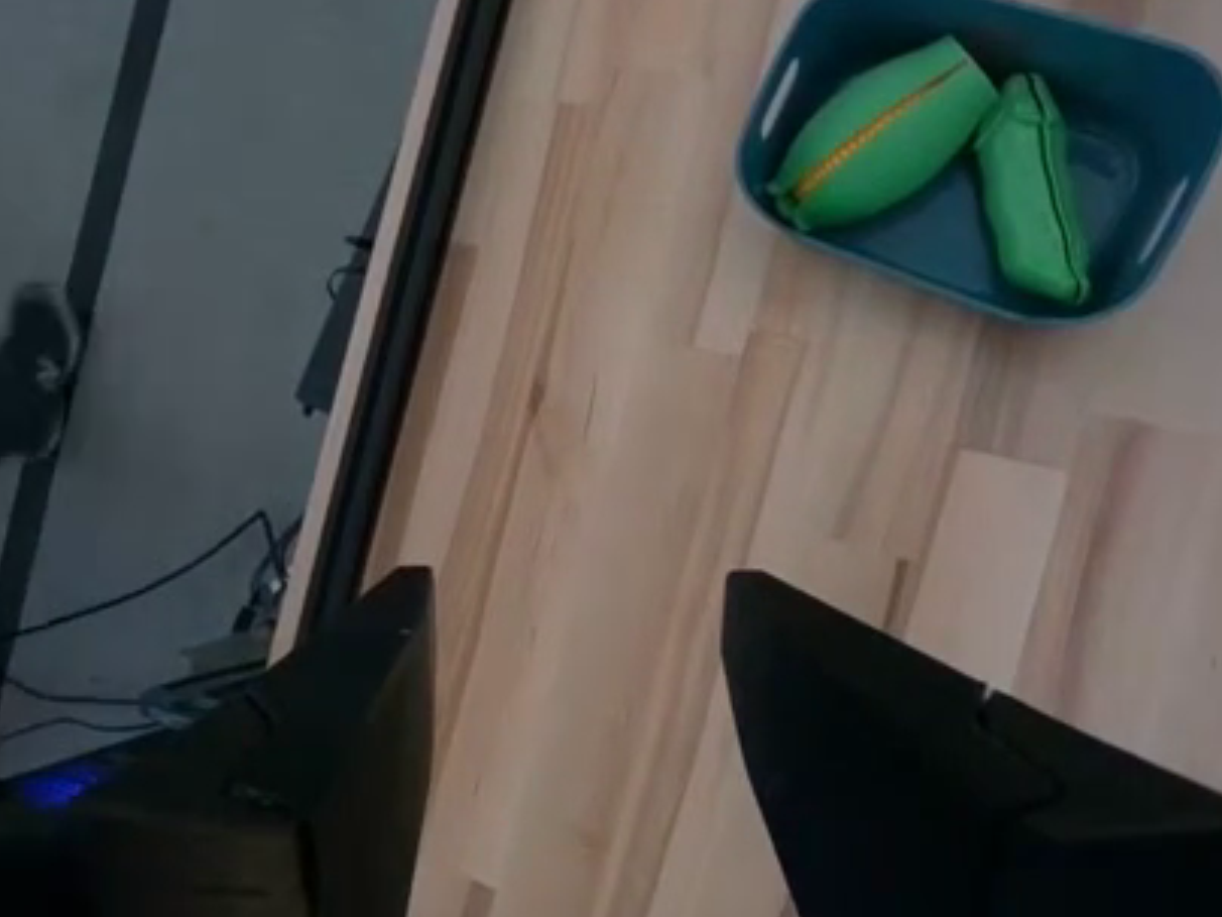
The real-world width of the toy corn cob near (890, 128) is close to 51 millimeters.
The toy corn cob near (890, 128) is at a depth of 385 millimeters.
